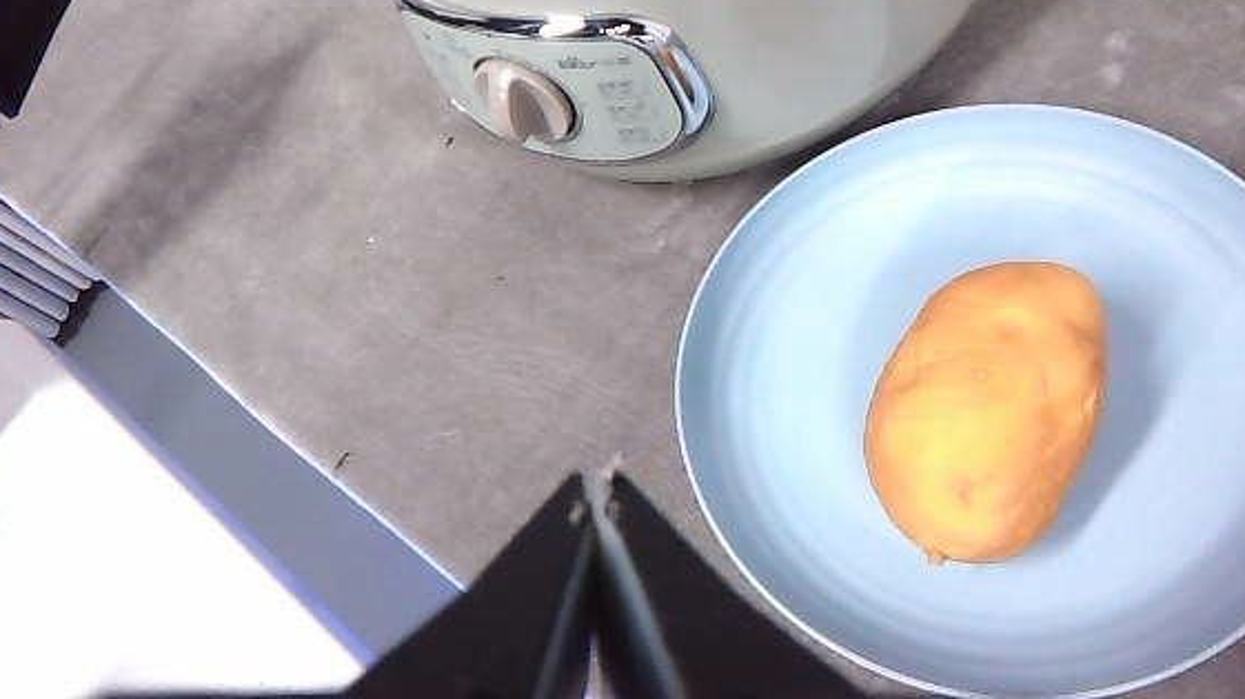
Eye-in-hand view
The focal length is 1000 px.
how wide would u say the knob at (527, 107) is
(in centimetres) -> ~3.8 centimetres.
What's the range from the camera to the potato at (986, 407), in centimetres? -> ~27.7 centimetres.
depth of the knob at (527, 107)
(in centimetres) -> ~35.0 centimetres.
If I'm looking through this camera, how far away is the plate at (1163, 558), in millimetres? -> ~296 millimetres.
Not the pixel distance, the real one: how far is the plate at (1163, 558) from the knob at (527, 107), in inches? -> ~9.6 inches.
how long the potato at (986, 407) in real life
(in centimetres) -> ~9.1 centimetres.
